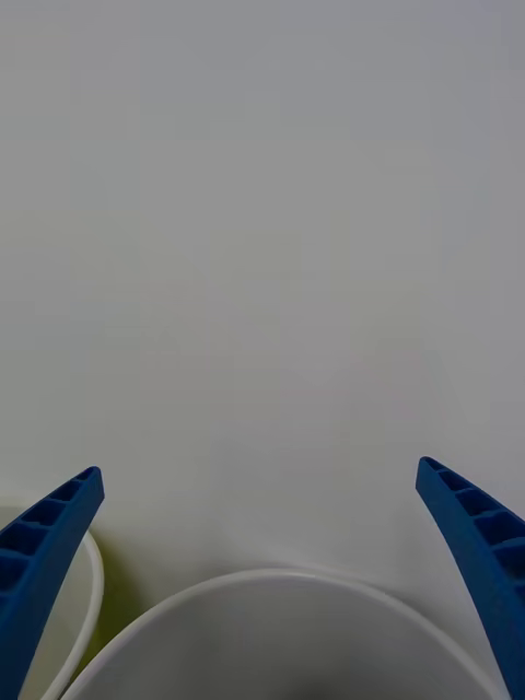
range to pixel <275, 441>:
22.5 cm
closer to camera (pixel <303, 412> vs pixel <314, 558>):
pixel <303, 412>
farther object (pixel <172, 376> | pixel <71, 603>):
pixel <71, 603>
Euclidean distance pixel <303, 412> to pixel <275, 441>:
2.4 cm
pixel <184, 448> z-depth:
24.7 cm
